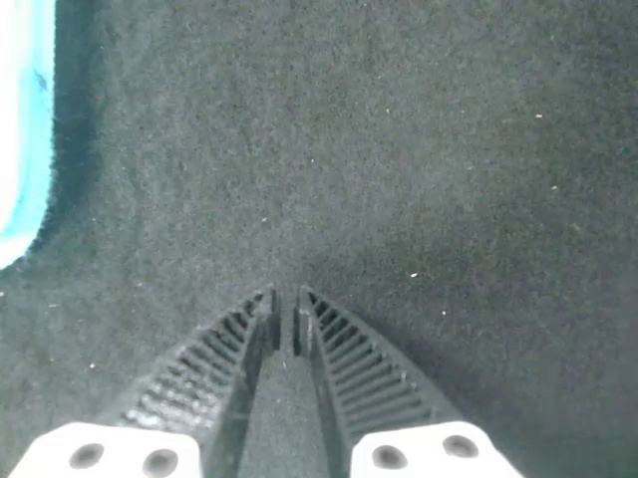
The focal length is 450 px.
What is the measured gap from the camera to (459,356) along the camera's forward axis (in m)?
0.14

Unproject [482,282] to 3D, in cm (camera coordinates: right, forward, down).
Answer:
(5.1, 13.7, 1.5)

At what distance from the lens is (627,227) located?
0.13 meters

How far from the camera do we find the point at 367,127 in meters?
0.14

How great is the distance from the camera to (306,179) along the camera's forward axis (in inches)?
5.70

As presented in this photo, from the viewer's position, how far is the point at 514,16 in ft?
0.46

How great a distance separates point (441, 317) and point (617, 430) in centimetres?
5.9

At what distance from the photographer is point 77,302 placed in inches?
5.94

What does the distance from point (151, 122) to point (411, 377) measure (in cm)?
11.6

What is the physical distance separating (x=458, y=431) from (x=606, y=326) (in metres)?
0.08

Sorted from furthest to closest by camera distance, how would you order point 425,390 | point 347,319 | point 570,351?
point 570,351
point 347,319
point 425,390

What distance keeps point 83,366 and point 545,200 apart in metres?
0.16

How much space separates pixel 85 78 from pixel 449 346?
0.487ft

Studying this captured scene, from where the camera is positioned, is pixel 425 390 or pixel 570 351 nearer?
pixel 425 390

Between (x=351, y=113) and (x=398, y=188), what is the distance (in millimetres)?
29

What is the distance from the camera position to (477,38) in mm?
141

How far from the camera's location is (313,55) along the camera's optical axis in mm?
147

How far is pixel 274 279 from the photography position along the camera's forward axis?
5.67 inches

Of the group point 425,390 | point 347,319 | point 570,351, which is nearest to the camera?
point 425,390

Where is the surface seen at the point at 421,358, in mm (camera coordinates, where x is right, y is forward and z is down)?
(33, 138, 38)

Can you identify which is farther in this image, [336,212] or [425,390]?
[336,212]

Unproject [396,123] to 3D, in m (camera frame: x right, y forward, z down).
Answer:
(0.026, 0.143, -0.035)

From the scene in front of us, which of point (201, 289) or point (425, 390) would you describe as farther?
point (201, 289)
